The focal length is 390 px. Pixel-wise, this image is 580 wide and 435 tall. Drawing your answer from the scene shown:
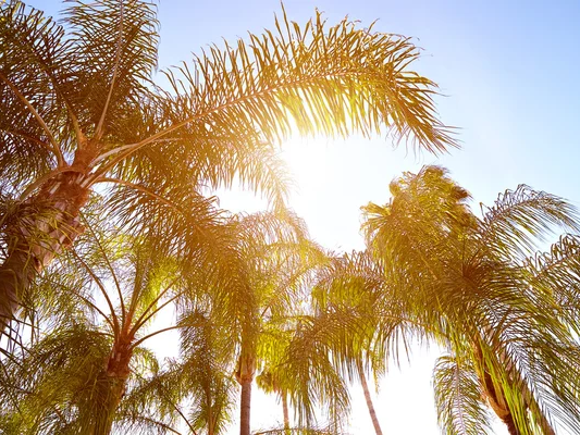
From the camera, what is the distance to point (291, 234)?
22.8 ft

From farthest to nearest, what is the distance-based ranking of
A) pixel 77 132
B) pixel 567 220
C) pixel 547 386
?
pixel 567 220
pixel 77 132
pixel 547 386

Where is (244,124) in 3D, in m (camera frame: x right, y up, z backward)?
(-0.44, 0.90, -3.79)

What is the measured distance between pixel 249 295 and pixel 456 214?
347 centimetres

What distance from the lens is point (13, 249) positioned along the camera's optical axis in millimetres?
2382

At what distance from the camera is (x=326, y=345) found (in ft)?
17.9

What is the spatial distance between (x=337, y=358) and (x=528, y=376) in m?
2.67

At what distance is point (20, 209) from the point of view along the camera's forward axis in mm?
2488

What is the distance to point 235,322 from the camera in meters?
4.21

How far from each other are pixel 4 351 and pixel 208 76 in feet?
8.79

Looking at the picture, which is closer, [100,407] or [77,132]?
[77,132]

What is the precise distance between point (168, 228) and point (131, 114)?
1.28m

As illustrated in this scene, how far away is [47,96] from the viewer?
3.94m

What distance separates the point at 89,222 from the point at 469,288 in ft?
18.5

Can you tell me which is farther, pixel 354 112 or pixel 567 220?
pixel 567 220

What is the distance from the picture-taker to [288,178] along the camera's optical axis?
546 centimetres

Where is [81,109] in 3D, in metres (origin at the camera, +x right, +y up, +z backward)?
(-2.09, 1.08, -3.99)

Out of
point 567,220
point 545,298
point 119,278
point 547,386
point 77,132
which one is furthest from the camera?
point 119,278

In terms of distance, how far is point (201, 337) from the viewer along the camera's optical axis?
8.12 m

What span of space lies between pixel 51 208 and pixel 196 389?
6687mm

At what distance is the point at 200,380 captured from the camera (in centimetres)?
820

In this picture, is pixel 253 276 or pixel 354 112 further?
pixel 253 276

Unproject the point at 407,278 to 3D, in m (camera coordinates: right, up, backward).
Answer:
(1.37, -0.72, -4.51)
